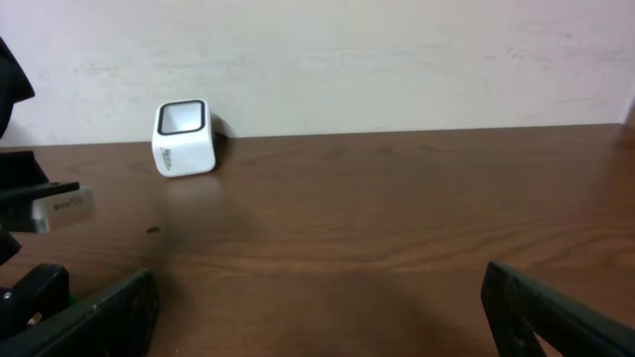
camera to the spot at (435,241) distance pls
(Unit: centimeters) approximately 34.7cm
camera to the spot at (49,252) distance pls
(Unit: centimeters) approximately 36.5cm
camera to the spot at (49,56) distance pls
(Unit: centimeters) approximately 54.6cm
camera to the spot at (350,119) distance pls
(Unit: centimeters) approximately 58.9cm
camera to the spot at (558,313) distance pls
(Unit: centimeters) approximately 6.7cm
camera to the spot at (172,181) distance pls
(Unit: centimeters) approximately 48.7cm
